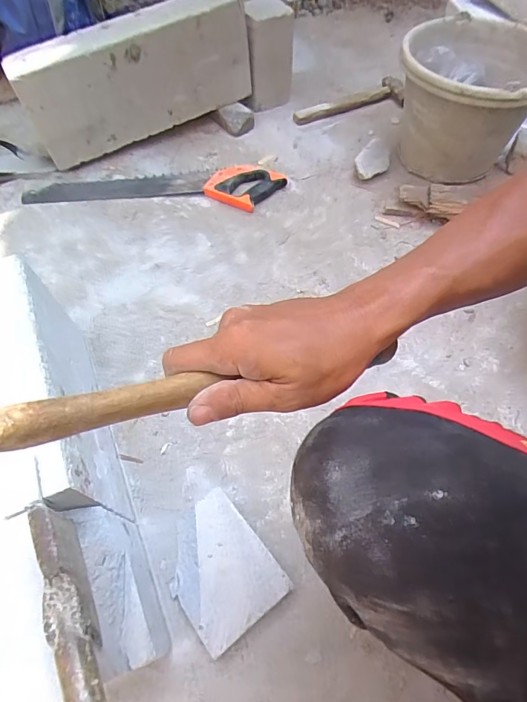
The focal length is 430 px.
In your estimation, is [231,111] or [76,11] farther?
[76,11]

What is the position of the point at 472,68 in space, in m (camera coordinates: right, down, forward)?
(0.427, -0.577, 0.886)

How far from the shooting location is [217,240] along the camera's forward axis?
2.803 ft

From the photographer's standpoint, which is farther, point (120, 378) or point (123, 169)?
point (123, 169)

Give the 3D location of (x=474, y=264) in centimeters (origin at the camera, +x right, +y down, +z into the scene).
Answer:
(14.6, -6.0, 30.0)

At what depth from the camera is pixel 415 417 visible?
9.63 inches

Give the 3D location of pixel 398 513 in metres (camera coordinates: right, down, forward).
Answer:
(0.064, 0.077, 0.205)

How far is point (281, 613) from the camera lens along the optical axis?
52.7 cm

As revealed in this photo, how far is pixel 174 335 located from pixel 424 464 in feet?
1.924

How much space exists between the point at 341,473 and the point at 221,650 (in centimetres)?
38.3

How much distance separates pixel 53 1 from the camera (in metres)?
0.987

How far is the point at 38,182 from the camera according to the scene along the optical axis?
3.096 ft

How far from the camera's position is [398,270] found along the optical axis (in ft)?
1.009

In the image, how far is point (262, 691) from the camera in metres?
0.487

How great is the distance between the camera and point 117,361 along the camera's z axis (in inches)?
28.36

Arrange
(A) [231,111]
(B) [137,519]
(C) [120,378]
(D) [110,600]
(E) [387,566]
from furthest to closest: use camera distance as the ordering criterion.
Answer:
(A) [231,111] → (C) [120,378] → (B) [137,519] → (D) [110,600] → (E) [387,566]

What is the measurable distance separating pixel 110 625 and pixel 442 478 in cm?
39.4

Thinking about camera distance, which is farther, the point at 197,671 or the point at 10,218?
the point at 10,218

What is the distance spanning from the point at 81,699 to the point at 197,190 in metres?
0.875

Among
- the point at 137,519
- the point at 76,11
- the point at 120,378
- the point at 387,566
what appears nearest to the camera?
the point at 387,566

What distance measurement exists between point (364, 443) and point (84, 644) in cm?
25.3

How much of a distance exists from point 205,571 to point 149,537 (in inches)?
3.71

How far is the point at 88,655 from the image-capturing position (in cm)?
30.6
